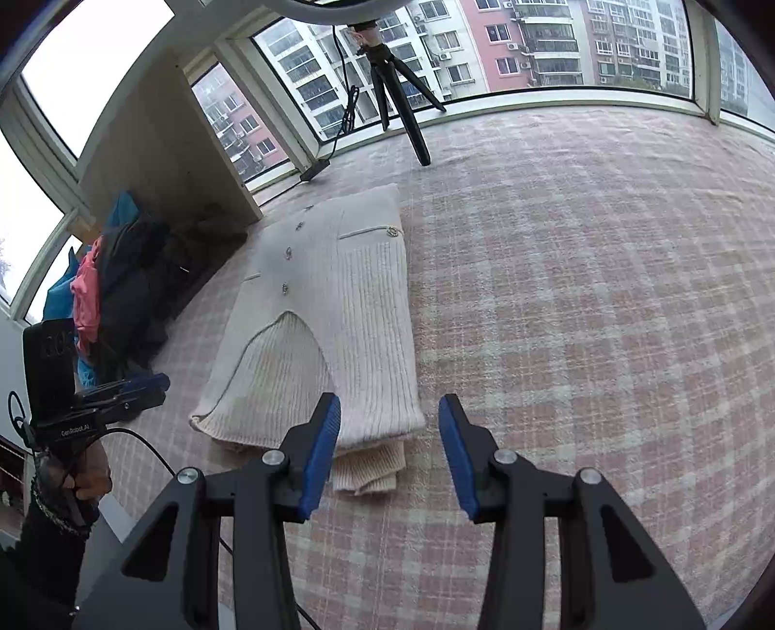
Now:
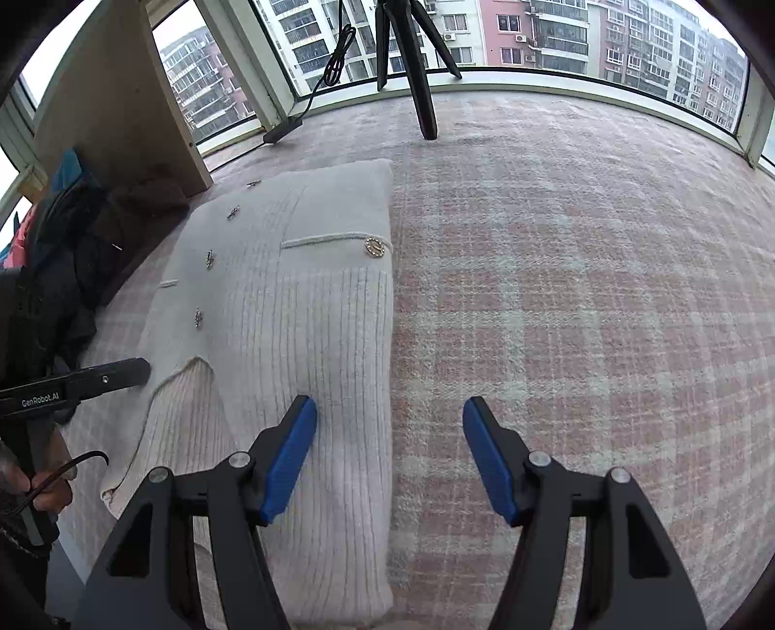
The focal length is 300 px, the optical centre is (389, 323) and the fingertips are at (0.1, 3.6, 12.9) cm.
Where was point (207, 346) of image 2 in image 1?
[292, 304]
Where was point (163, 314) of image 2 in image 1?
[251, 296]
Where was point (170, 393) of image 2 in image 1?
[261, 340]
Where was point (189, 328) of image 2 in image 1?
[274, 299]
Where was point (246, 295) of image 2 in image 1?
[318, 270]
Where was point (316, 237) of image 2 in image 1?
[358, 230]
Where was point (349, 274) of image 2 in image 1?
[380, 246]
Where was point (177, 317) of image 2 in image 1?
[262, 295]
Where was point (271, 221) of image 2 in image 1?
[328, 226]
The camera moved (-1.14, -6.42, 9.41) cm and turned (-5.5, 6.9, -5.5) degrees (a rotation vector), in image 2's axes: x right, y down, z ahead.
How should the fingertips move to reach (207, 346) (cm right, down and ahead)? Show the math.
Same point in image 1: (292, 304)
Lens distortion: large, but it has little effect on this depth
Corrected for the turn = (292, 304) rotated by (5.5, -6.9, 5.5) degrees = (253, 262)
Parallax in y = 262 - 346 = -84 px
Pixels from centre = 262 - 323 = -61 px
Depth = (focal length * move down - pixels from centre * move ahead) / parallax = (300 * (-6.42) - (-61) * 9.41) / (-84) = (-1926 - (-574.01)) / (-84) = -1351.99 / (-84) = 16.1 cm
Right of the camera ~ -11.3 cm
Down from the camera ~ 1.5 cm
From the fingertips = (right, down, depth) - fingertips = (-11.3, 1.5, 16.1) - (0.1, 3.6, 12.9) = (-11.4, -2.1, 3.2) cm
Between the fingers? no
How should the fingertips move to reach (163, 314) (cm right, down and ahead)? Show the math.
Same point in image 1: (251, 296)
Lens distortion: large, but it has little effect on this depth
Corrected for the turn = (251, 296) rotated by (5.5, -6.9, 5.5) degrees = (207, 248)
Parallax in y = 248 - 314 = -66 px
Pixels from centre = 248 - 323 = -75 px
Depth = (focal length * move down - pixels from centre * move ahead) / parallax = (300 * (-6.42) - (-75) * 9.41) / (-66) = (-1926 - (-705.75)) / (-66) = -1220.25 / (-66) = 18.5 cm
Right of the camera ~ -17.6 cm
Down from the camera ~ -0.7 cm
From the fingertips = (right, down, depth) - fingertips = (-17.6, -0.7, 18.5) - (0.1, 3.6, 12.9) = (-17.7, -4.3, 5.6) cm
Between the fingers? no
